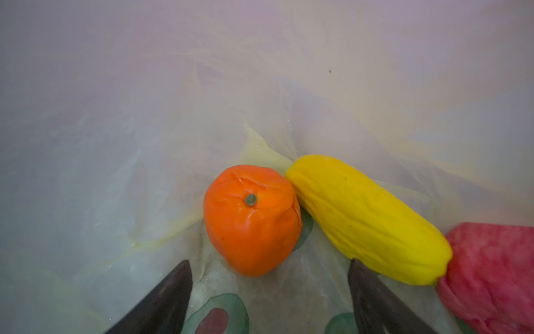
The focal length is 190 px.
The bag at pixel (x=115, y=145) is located 26.9 cm from the end effector's fingertips.
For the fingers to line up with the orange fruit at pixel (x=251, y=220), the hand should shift 1.0 cm left.
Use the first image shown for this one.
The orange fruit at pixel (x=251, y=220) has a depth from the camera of 12.1 cm.
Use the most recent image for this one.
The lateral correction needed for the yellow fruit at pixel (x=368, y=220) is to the right.
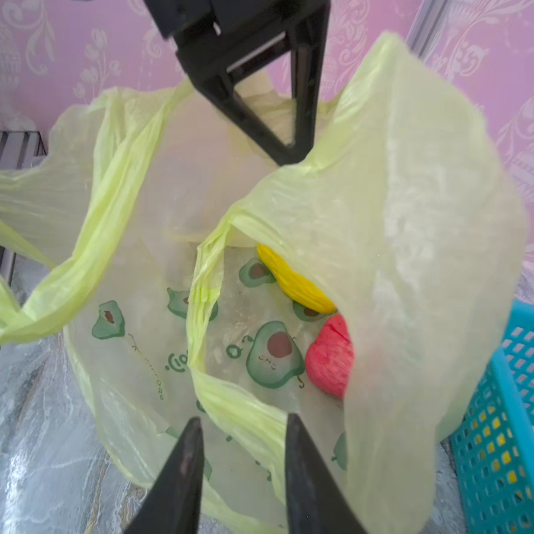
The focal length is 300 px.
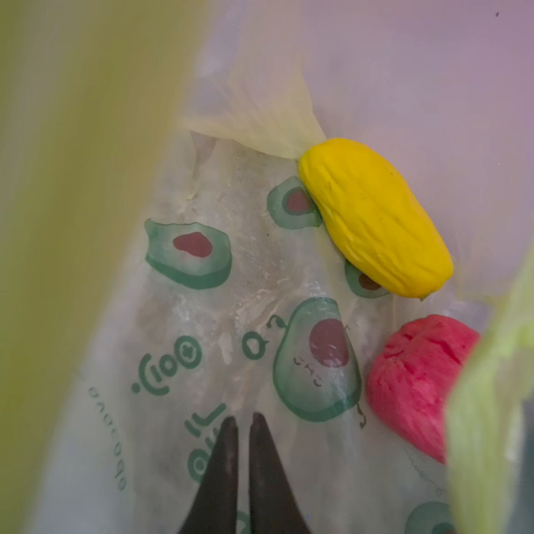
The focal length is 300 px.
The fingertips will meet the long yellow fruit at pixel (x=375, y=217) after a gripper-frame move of 8.6 cm right, 2.5 cm up and 11.8 cm forward.
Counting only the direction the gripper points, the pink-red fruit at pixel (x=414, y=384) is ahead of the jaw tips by 4.3 cm.
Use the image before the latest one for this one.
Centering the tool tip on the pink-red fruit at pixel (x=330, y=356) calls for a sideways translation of 7.8 cm right.
